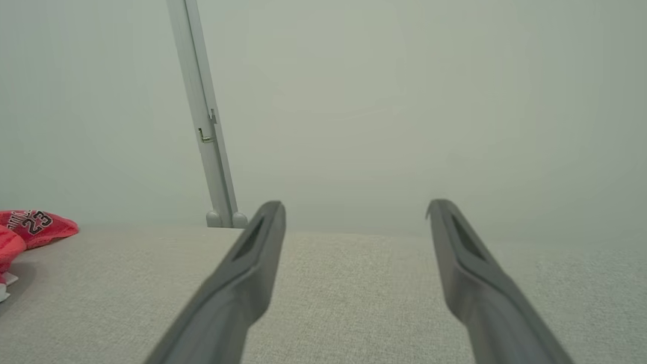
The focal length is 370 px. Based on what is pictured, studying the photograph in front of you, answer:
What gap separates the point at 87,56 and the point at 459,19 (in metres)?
0.80

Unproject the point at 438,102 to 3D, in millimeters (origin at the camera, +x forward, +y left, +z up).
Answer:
(639, -204, 141)

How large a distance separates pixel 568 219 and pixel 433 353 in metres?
0.49

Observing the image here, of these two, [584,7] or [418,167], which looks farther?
[418,167]

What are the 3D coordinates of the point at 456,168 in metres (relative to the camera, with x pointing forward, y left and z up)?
(0.669, -0.247, 0.025)

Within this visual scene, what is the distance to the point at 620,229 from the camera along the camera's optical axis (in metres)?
0.60

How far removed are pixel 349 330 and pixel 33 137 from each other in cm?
107.9

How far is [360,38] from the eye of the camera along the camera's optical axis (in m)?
0.65

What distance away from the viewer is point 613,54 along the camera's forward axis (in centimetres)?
51.8

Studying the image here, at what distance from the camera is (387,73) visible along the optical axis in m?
0.65

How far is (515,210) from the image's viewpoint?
65.5 cm

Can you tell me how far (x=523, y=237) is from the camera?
66.6 centimetres

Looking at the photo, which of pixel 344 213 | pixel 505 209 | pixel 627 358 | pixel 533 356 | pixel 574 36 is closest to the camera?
pixel 533 356

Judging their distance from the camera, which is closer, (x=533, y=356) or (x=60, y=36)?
(x=533, y=356)

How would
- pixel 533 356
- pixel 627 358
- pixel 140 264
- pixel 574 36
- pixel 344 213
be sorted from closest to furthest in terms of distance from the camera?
pixel 533 356 < pixel 627 358 < pixel 140 264 < pixel 574 36 < pixel 344 213

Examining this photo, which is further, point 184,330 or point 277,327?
point 277,327

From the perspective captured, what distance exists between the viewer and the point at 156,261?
465 millimetres

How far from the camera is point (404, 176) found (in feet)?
2.33

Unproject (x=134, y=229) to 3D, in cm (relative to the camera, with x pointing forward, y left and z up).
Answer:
(58.9, 29.2, -7.3)

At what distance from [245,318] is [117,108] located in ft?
3.10

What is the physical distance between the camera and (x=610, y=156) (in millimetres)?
567

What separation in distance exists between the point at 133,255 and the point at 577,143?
688 mm

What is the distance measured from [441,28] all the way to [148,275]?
0.56 m
